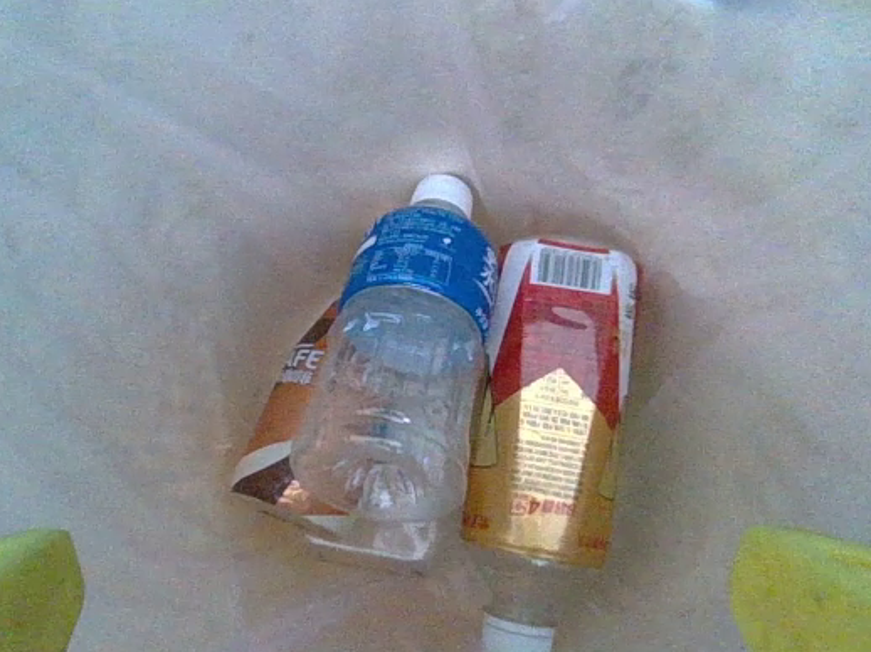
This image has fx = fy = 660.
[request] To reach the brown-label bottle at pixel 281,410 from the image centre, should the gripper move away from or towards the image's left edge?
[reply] towards
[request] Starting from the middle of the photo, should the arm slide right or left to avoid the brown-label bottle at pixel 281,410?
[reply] right
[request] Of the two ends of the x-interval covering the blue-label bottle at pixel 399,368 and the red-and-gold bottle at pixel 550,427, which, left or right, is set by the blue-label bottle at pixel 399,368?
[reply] left
